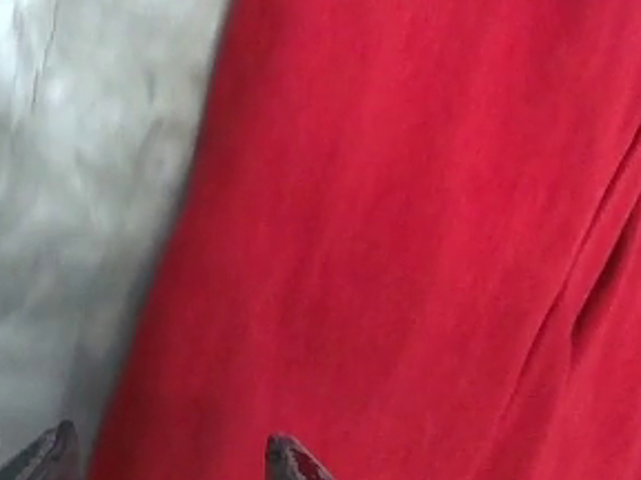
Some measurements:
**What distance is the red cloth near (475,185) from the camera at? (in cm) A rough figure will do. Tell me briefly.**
I'd estimate 21 centimeters.

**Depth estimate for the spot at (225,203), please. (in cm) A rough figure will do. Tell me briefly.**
Maybe 17 centimeters.

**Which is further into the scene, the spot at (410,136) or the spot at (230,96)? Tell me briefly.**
The spot at (410,136) is deeper.

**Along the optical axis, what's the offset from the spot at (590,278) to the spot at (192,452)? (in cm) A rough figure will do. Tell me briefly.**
I'd say -7 centimeters.

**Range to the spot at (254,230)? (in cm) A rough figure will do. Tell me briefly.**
I'd say 18 centimeters.

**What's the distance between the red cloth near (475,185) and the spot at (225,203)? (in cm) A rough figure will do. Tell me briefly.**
Around 7 centimeters.

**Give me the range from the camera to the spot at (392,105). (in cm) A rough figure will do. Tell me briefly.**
Around 19 centimeters.

